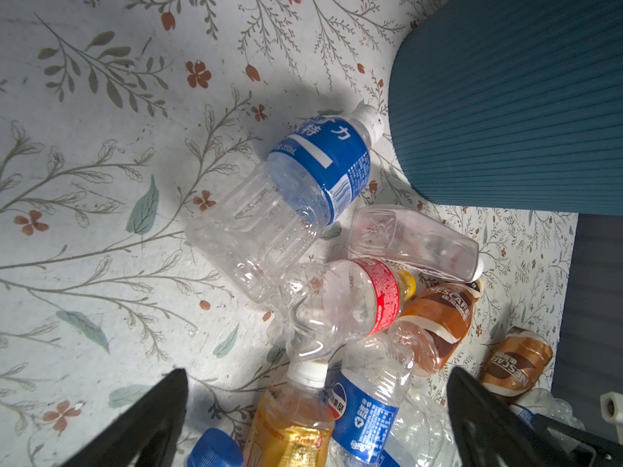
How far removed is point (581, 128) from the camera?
0.155 metres

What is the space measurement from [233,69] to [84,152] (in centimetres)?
10.7

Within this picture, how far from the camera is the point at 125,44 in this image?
0.159 m

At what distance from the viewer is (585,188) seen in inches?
6.94

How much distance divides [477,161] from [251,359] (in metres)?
0.242

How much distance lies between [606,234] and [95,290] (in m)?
0.925

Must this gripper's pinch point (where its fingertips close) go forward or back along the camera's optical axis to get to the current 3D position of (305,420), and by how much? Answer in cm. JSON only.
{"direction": "forward", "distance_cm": 8.6}

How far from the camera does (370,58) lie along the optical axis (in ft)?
0.838

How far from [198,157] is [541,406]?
1.535ft

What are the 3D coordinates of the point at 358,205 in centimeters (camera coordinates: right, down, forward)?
(4.7, -2.6, 26.1)

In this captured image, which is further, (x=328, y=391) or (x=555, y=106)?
(x=328, y=391)

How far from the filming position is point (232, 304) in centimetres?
20.1

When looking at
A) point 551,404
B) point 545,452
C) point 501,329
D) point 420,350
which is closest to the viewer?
point 545,452

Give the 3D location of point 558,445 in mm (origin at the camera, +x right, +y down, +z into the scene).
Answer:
(282, 226, 293)

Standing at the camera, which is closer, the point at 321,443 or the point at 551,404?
the point at 321,443

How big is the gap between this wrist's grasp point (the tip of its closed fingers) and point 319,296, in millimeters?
76

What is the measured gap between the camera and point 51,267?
0.486 ft

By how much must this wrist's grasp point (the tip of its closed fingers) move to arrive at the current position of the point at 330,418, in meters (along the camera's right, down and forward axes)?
(0.013, 0.077, 0.100)

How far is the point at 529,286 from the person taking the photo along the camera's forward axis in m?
0.489

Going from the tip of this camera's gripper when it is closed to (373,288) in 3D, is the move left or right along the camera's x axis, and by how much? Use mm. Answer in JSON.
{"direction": "right", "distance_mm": 47}

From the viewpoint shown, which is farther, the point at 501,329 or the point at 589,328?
the point at 589,328

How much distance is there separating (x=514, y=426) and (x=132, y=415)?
0.100m

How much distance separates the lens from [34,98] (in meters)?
0.141

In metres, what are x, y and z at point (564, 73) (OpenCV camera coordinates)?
(0.150, -0.089, 0.153)

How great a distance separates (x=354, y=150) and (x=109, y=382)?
0.206m

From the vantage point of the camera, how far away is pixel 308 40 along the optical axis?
0.721 ft

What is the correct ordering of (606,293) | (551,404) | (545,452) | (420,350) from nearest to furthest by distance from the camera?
(545,452), (420,350), (551,404), (606,293)
